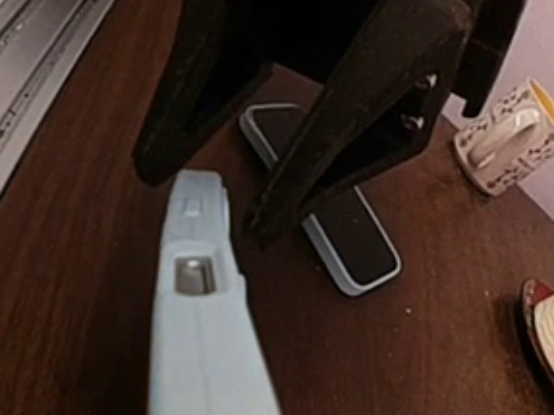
Query: For this image, determine the depth of the spot at (x=168, y=311).
Result: Approx. 7.6 cm.
Query: Which is the closer of the two, the spot at (x=531, y=342) or the spot at (x=446, y=161)?
Result: The spot at (x=531, y=342).
Query: the spot at (x=41, y=70) vs the spot at (x=226, y=29), which is further away
Result: The spot at (x=41, y=70).
Query: Tell me how far into the scene the spot at (x=35, y=286) sits, measured from the camera.
Result: Approx. 27.4 cm.
